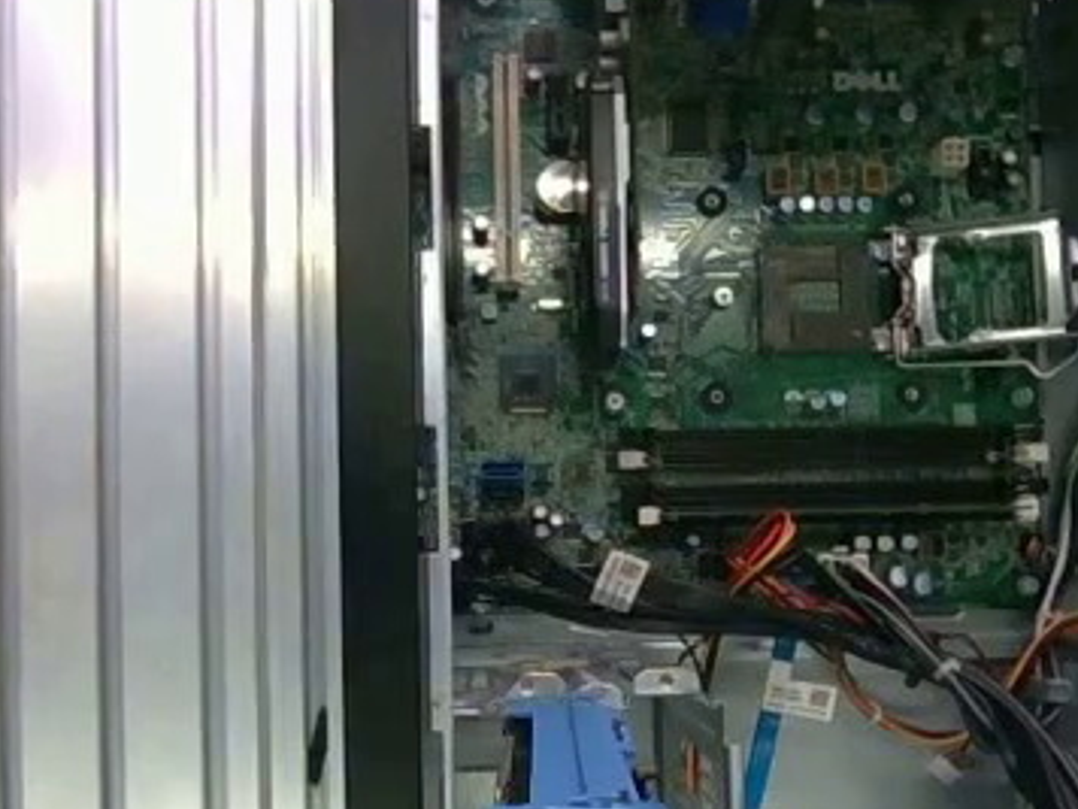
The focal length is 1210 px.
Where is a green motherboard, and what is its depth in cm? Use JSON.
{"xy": [746, 392], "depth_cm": 45.5}
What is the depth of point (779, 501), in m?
0.45
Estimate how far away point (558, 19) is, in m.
0.46
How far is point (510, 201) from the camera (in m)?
0.44
